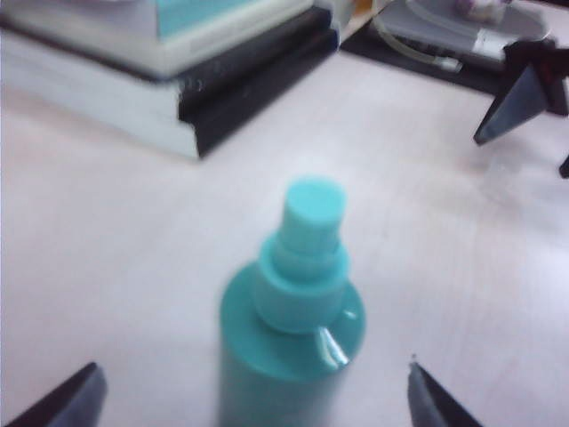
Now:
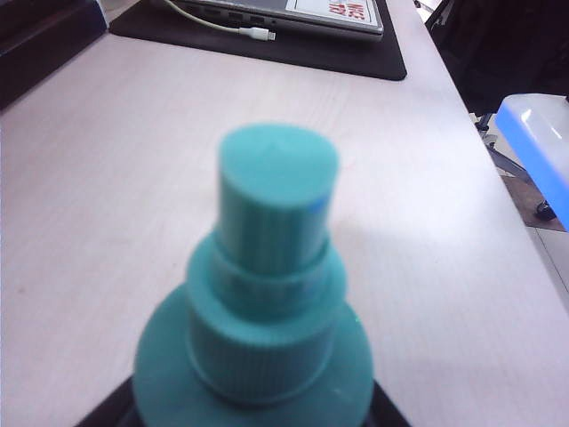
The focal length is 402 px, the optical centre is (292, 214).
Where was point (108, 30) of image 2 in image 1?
[338, 49]
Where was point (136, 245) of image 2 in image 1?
[372, 179]
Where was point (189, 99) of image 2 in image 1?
[397, 102]
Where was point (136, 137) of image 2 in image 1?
[365, 120]
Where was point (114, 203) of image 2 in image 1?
[356, 155]
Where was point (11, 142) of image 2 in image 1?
[292, 111]
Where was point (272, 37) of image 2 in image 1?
[458, 69]
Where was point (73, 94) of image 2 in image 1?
[322, 89]
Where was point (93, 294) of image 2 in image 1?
[352, 196]
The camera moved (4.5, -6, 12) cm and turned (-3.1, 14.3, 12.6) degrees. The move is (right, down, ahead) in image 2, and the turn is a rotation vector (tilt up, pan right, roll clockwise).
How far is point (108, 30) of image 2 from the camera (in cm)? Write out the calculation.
Same point in image 1: (338, 49)
Lens distortion: small
Without the rotation = (338, 49) rotated by (3.1, -14.3, -12.6) degrees = (197, 25)
Parallax in x = 197 - 108 = 89 px
Pixels from centre = 197 - 292 = -95 px
Depth = (focal length * move right - pixels from centre * move ahead) / parallax = (402 * 4.5 - (-95) * 12) / 89 = (1809 - (-1140)) / 89 = 2949 / 89 = 33.1 cm
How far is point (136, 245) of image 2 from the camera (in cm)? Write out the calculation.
Same point in image 1: (372, 179)
Lens distortion: small
Without the rotation = (372, 179) rotated by (3.1, -14.3, -12.6) degrees = (260, 152)
Parallax in x = 260 - 136 = 124 px
Pixels from centre = 260 - 292 = -32 px
Depth = (focal length * move right - pixels from centre * move ahead) / parallax = (402 * 4.5 - (-32) * 12) / 124 = (1809 - (-384)) / 124 = 2193 / 124 = 17.7 cm
